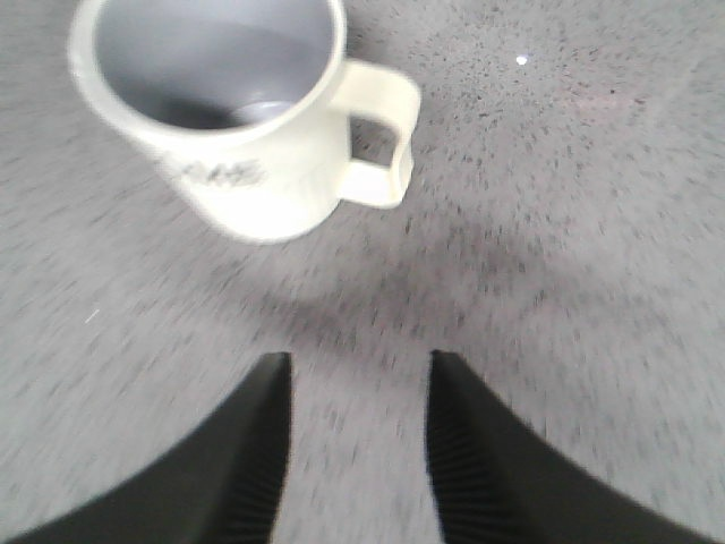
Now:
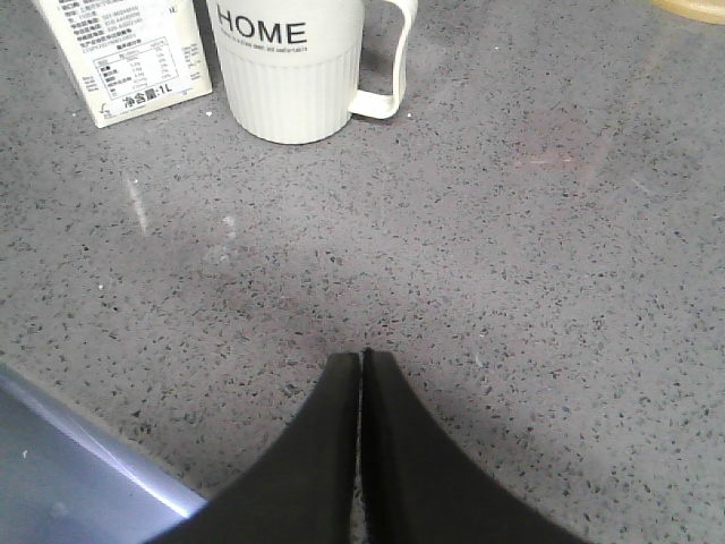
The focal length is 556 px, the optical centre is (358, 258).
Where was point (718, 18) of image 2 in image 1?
out of view
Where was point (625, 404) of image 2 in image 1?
out of view
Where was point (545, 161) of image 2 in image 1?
[599, 251]
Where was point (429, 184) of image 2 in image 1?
[447, 301]
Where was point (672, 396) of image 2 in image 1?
out of view
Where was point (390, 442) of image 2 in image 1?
on the gripper
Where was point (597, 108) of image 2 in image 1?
[675, 149]
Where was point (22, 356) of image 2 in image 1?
out of view
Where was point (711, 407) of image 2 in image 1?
out of view
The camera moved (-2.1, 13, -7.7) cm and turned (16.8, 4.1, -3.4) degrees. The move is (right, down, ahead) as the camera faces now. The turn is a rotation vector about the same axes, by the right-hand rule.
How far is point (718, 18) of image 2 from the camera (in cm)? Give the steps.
In image 1: out of view, so can't triangulate
Depth by eye: about 42.7 cm
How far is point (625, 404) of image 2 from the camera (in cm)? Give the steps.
In image 1: out of view, so can't triangulate
Depth by eye: about 23.8 cm
